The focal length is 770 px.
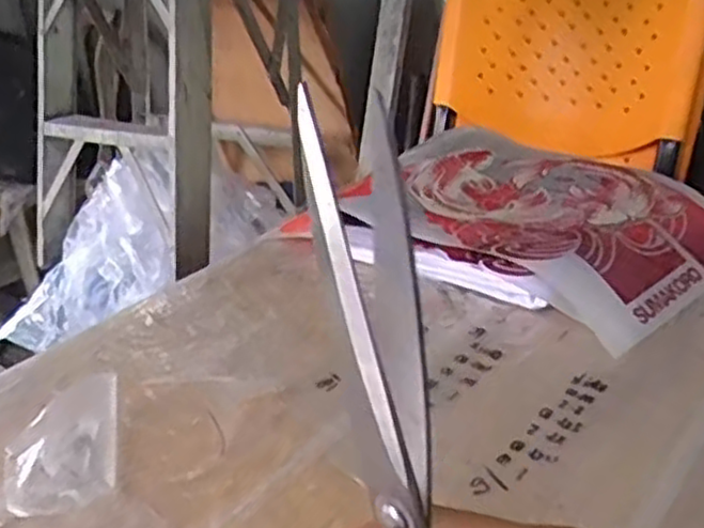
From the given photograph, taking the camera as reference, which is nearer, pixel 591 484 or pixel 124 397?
pixel 591 484

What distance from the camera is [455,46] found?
56.52 inches

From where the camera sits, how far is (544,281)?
606 millimetres

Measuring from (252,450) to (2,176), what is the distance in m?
1.85

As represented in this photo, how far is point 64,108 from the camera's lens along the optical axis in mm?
1624

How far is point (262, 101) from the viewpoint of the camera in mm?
1644

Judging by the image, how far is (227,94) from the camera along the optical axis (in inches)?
69.58

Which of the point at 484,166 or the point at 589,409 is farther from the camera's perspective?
the point at 484,166

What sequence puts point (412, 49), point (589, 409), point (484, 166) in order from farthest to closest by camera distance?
point (412, 49) > point (484, 166) > point (589, 409)

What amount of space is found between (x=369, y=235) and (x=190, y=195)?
64.9cm

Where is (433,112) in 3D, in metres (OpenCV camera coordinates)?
(0.159, -0.296, 1.511)

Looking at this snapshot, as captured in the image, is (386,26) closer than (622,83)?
No

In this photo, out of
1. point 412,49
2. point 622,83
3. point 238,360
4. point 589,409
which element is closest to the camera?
point 589,409

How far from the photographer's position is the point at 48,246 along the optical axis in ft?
5.69

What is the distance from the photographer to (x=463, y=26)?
140.8cm

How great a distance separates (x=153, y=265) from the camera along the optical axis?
1359 millimetres

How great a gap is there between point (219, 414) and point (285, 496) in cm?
10.0

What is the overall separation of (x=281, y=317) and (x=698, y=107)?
32.98 inches

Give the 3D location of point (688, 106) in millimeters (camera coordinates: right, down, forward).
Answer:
(529, -248, 1200)

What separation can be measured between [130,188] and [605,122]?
0.86 metres

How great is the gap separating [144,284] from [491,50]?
2.470 feet

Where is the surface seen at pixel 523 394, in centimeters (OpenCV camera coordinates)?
(12.4, 9.5, 55.6)

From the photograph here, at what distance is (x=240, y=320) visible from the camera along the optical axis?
67.3 cm
